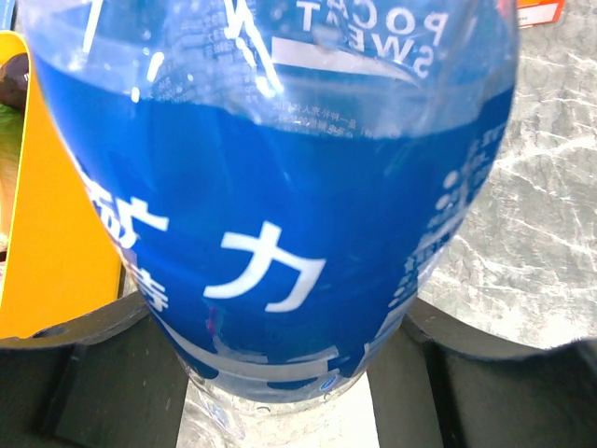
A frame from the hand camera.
Find the depth of the point at (453, 410). Answer: 6.2 centimeters
Compute the norm of the vector from the point at (20, 265) to the point at (476, 228). Answer: 32.9 centimeters
What's the distance from my viewpoint to the point at (503, 433)? Answer: 4.9 centimeters
